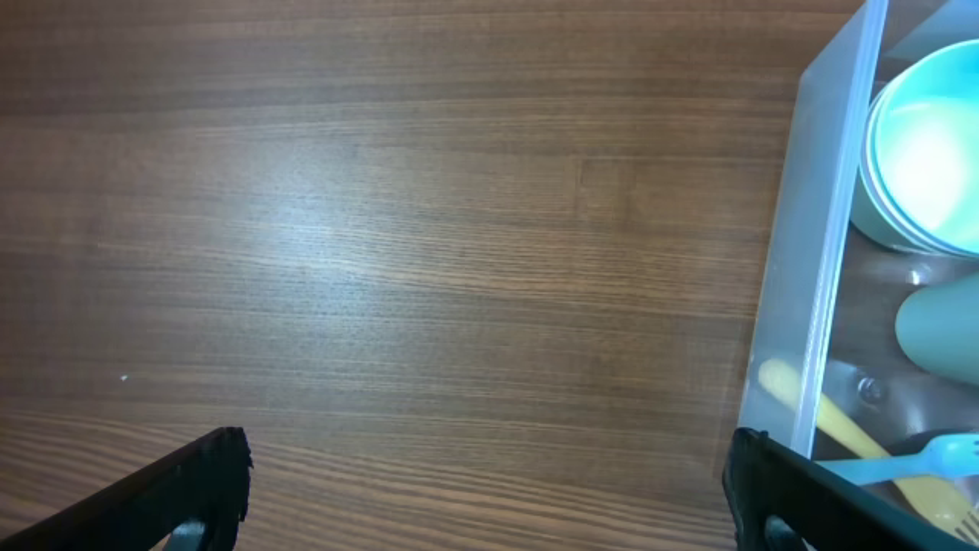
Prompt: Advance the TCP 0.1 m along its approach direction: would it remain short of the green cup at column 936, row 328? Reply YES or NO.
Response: YES

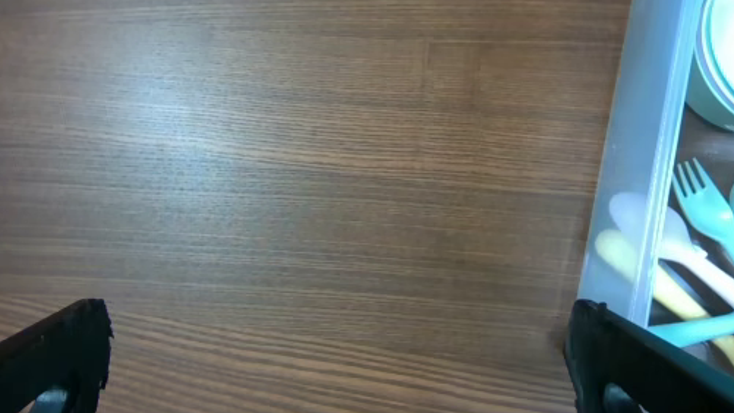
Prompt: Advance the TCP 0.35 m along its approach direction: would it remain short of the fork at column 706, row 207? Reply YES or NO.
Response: NO

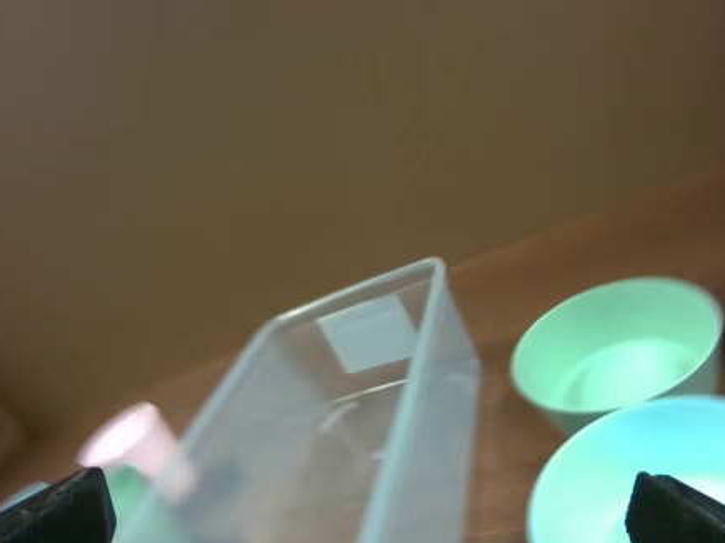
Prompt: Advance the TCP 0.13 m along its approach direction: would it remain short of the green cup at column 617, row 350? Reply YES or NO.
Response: YES

